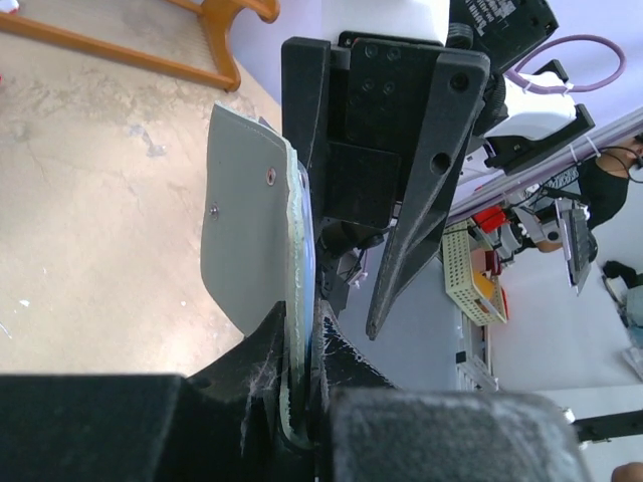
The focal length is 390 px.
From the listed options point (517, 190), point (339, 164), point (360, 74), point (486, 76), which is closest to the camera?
point (486, 76)

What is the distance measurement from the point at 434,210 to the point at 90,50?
568 mm

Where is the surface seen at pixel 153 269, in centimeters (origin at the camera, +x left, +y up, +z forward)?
(21.5, -3.1, 48.3)

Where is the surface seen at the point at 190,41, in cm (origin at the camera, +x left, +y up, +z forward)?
(25.1, 37.4, 71.4)

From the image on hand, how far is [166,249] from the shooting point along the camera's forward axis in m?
0.508

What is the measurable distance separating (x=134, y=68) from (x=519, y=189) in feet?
2.633

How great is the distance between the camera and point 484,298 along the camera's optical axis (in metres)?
1.038

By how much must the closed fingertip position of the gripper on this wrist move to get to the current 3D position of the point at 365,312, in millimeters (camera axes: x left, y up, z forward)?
(-84, -108, 615)

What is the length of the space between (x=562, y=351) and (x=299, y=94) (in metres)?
3.195

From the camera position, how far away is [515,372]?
2.909 meters

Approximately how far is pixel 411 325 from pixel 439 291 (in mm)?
217

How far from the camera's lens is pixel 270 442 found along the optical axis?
0.231ft

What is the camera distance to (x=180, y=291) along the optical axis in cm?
49.8

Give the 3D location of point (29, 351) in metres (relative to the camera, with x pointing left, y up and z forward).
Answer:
(0.277, -0.100, 0.360)

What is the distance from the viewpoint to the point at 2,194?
39.5 cm

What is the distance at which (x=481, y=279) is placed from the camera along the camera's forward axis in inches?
42.45

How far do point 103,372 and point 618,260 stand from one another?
3.605m

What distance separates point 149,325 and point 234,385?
426 millimetres

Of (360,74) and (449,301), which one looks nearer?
(360,74)

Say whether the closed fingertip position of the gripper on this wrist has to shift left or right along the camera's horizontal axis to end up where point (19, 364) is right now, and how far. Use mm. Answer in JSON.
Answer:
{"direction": "left", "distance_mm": 271}

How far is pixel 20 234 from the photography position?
1.288ft

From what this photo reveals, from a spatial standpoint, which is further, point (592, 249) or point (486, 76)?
point (592, 249)

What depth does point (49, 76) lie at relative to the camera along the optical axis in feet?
1.590

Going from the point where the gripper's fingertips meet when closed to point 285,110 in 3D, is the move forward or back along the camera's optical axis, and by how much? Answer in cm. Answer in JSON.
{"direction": "forward", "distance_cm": 3.3}

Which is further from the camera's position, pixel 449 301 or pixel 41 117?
pixel 449 301

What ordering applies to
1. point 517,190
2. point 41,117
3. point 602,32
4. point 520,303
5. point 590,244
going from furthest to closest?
point 520,303 → point 590,244 → point 517,190 → point 602,32 → point 41,117

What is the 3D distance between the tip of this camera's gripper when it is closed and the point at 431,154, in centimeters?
8.6
